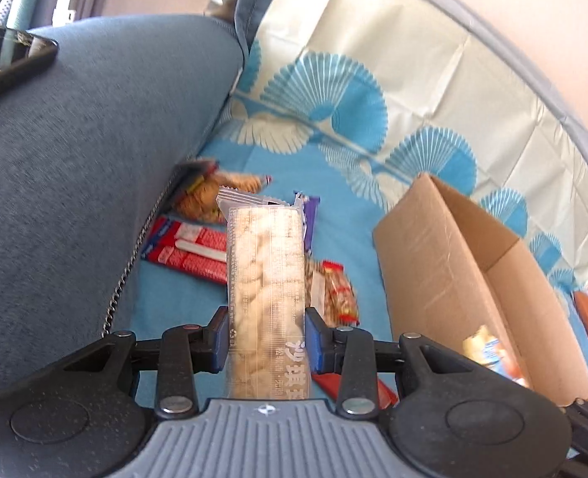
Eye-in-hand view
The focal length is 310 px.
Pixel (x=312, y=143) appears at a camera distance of 58 centimeters.
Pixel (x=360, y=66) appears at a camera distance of 53 centimeters.
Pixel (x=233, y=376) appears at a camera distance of 13 centimeters.
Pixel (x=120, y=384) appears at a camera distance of 6 centimeters.
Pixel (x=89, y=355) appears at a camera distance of 7 centimeters.
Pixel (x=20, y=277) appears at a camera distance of 8 centimeters.
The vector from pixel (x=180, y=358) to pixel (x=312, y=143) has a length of 55 centimeters.
